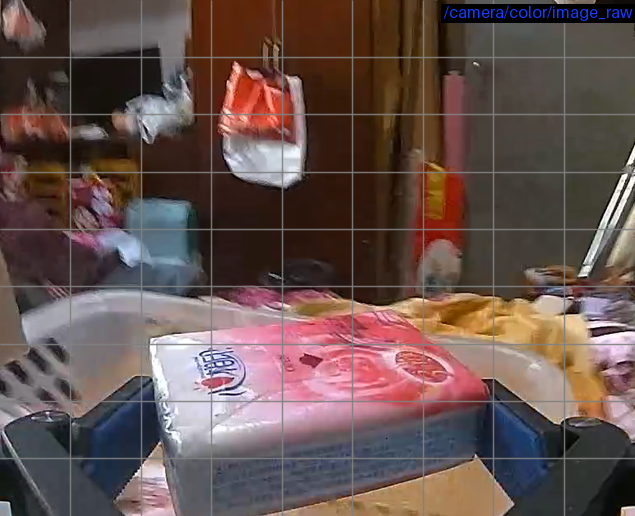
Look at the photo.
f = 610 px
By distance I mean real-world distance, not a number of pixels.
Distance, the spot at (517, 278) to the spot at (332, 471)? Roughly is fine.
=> 2.6 m
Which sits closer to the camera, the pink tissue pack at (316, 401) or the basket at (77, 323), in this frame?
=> the pink tissue pack
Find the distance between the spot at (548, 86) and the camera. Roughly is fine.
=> 2.3 m
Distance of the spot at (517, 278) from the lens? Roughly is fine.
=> 2.5 m
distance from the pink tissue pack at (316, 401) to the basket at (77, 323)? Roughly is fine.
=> 0.3 m
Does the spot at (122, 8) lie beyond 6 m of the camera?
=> no
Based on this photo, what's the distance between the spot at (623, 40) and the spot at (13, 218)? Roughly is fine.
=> 2.3 m
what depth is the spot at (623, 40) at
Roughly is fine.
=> 2.2 m
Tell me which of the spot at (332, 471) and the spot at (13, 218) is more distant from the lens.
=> the spot at (13, 218)
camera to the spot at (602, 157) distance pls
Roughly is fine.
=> 2.3 m
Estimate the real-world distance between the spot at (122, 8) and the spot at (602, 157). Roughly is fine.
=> 2.5 m
